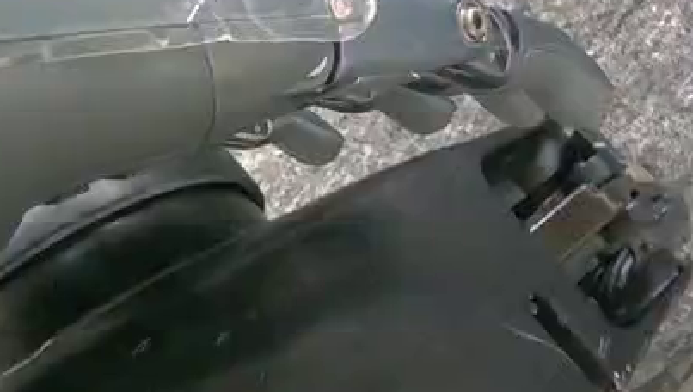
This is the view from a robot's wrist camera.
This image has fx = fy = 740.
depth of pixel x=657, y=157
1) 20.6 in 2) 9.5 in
1)
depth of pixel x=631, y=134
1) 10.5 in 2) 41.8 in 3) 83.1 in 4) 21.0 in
4)
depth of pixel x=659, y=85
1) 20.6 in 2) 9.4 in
1)
